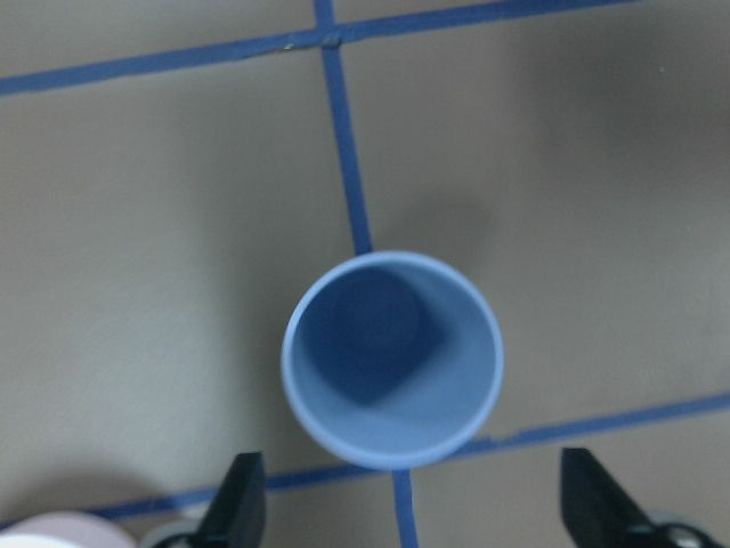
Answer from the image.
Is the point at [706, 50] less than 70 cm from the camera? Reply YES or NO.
YES.
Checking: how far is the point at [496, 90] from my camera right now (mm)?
Around 284 mm.
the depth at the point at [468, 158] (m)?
Around 0.287 m.
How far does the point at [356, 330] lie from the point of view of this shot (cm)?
Around 29.0 cm.
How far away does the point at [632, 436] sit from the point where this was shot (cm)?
Around 30.5 cm.
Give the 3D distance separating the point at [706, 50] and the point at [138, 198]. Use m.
Around 0.317 m.
